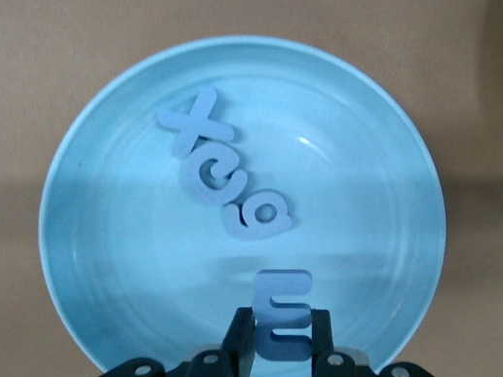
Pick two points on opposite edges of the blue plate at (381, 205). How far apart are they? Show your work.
Physical size: about 19.0 cm
Opposite edges: (41, 203), (443, 203)
Size in pixels = 443 - 41 = 402 px
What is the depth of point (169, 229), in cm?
20.0
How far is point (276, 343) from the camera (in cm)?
14.7
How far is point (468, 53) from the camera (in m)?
0.206
